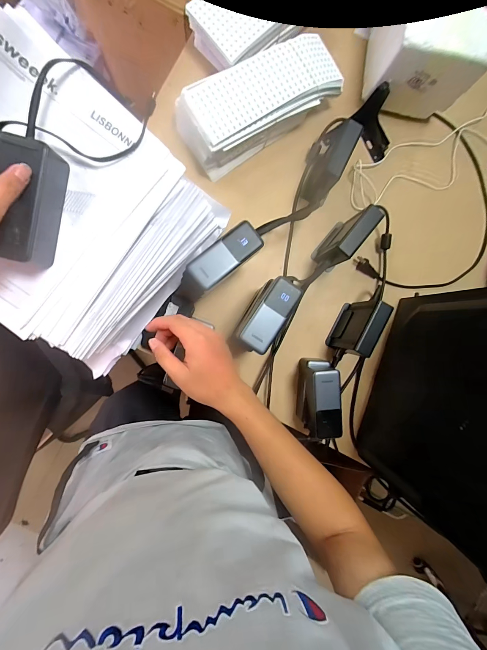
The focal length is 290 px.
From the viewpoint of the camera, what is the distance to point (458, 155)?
0.67 meters

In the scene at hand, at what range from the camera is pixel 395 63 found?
532mm

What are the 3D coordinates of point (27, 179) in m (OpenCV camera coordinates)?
(-0.226, -0.152, 0.305)

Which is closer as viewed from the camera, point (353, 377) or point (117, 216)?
point (117, 216)

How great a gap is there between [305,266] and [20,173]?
1.661 ft

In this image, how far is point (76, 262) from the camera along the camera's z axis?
1.224 feet

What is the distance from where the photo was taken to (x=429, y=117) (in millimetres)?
649

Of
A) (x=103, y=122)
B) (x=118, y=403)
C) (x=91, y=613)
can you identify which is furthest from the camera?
(x=118, y=403)

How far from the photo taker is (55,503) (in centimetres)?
39.3

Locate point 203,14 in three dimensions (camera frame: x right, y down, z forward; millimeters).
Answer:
(-74, -579, 544)

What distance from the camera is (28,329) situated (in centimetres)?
37.1

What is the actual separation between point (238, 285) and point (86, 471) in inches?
16.37

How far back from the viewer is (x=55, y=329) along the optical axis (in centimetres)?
38.3

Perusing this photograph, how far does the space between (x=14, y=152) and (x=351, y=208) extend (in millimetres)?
595

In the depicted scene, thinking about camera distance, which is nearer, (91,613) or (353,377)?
(91,613)

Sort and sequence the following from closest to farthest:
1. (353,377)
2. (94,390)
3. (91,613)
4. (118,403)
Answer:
(91,613) → (118,403) → (353,377) → (94,390)

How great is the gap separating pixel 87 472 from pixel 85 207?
1.204 ft

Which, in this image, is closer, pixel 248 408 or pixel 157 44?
pixel 248 408

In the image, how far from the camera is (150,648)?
0.17 m

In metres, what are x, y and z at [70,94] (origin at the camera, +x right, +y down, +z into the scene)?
(-0.207, -0.276, 0.350)

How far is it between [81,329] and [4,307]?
0.09 meters

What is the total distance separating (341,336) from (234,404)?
0.34 metres

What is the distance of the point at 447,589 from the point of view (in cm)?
153.6
